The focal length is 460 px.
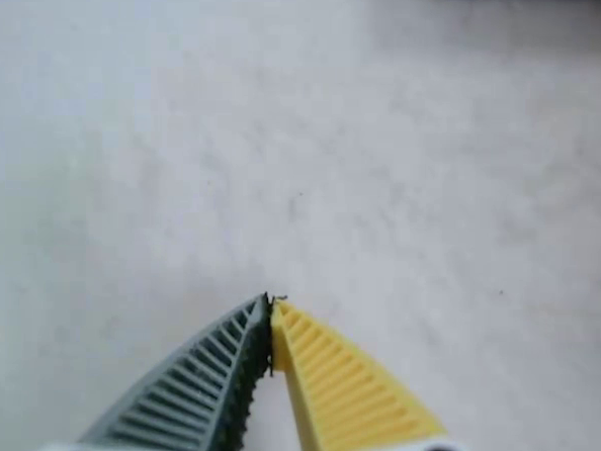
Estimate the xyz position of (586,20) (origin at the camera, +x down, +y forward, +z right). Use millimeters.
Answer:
(-94, 211, 131)

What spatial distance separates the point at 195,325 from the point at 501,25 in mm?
198

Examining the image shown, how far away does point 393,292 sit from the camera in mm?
186

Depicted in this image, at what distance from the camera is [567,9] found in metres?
0.214

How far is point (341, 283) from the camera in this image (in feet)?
0.629

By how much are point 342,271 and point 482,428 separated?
77 mm

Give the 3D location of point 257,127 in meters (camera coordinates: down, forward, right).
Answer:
(-0.048, 0.225, -0.021)

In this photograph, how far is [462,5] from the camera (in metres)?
0.226

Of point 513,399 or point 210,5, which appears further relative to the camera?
point 210,5

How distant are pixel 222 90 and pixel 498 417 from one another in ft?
0.629

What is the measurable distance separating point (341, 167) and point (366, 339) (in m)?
0.077

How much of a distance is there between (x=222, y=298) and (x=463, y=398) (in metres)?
0.105

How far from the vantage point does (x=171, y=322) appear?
0.672 ft

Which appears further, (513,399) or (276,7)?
(276,7)

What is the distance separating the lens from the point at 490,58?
0.214 metres

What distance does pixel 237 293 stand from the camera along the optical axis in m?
0.200

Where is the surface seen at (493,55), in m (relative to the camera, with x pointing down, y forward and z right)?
(-0.079, 0.214, 0.089)

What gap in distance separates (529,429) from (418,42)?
17.4cm

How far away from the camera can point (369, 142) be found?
0.210 meters

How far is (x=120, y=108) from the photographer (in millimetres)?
246
